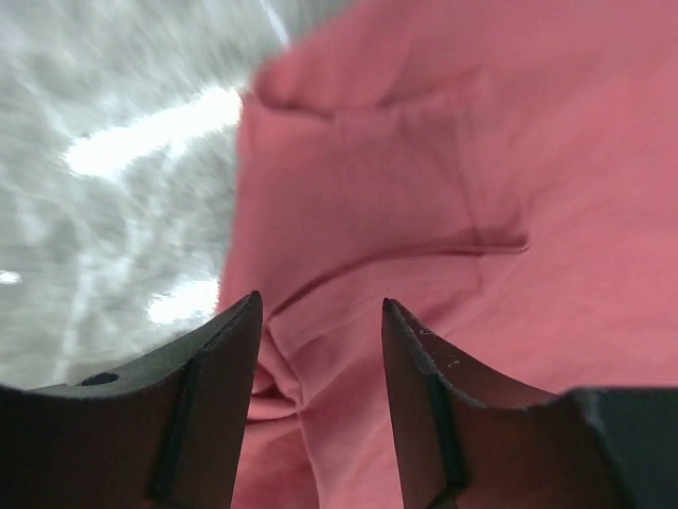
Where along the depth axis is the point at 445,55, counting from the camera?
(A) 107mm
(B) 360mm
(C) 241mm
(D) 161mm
(D) 161mm
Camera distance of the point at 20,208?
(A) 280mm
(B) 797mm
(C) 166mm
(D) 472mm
(C) 166mm
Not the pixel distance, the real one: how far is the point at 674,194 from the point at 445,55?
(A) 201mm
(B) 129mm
(B) 129mm
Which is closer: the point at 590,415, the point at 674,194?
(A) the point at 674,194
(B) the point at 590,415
(B) the point at 590,415
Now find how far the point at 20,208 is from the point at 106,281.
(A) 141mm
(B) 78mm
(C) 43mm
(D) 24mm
(C) 43mm
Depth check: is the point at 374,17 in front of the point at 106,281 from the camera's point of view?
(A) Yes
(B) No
(A) Yes
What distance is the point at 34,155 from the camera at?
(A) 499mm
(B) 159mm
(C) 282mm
(B) 159mm
